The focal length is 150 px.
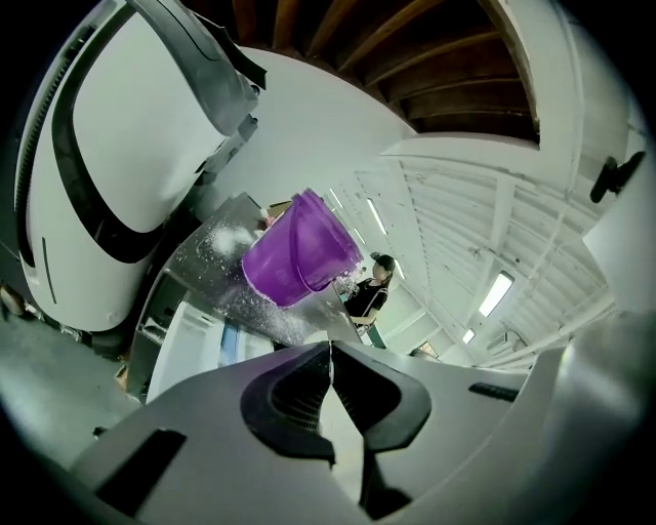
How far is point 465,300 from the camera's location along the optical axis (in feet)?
8.844

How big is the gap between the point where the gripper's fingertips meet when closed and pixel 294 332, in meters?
0.163

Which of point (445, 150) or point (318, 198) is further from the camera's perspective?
point (445, 150)

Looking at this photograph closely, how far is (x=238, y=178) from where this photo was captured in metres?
1.135

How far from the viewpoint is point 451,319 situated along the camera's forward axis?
3799 mm

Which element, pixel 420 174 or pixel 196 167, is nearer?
pixel 196 167

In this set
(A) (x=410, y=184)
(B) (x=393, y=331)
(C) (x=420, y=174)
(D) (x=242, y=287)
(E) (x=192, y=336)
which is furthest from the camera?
(B) (x=393, y=331)

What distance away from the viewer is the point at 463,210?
1.604 m

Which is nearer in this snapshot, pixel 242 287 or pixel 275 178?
pixel 242 287

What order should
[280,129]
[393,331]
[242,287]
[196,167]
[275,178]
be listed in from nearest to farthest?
[242,287], [196,167], [280,129], [275,178], [393,331]

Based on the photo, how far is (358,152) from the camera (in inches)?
53.69

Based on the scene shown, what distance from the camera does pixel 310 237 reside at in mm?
205

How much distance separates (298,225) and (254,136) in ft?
4.459

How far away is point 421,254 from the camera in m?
3.516

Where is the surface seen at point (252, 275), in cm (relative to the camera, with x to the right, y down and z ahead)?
(-11.8, 1.6, 23.0)

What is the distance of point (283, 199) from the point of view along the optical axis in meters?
1.431

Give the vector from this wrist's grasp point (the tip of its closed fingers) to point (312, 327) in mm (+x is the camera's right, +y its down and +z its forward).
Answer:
(-40, 79, 204)

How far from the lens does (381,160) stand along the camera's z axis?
7.372ft

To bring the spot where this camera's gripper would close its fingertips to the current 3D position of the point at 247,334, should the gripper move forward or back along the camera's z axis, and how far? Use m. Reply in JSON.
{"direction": "forward", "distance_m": 0.094}

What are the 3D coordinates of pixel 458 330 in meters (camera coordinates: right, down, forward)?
(3.966, 1.985, 3.636)

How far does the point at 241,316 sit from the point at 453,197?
2.512 metres

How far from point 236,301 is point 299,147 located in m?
1.463

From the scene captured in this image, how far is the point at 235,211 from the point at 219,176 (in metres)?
1.164

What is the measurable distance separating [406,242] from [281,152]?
375.6 cm

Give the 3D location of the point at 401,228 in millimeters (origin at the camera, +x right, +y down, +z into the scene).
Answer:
(1866, -936, 3634)

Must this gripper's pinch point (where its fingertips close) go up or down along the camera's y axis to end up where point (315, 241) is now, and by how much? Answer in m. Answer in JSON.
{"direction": "up", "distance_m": 0.085}

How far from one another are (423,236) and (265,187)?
313.0 cm
